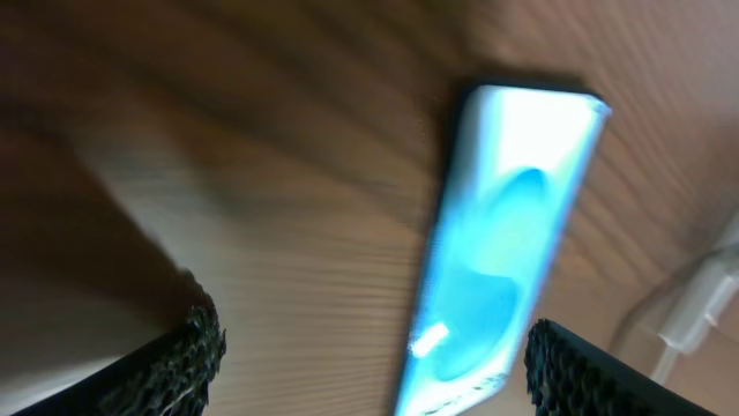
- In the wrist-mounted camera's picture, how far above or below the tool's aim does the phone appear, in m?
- up by 0.042 m
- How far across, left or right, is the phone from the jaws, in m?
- right by 0.052 m
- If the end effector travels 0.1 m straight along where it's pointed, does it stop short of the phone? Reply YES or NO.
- NO
